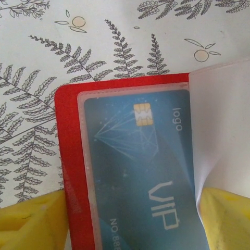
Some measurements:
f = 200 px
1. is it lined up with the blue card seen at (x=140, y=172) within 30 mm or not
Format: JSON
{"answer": true}
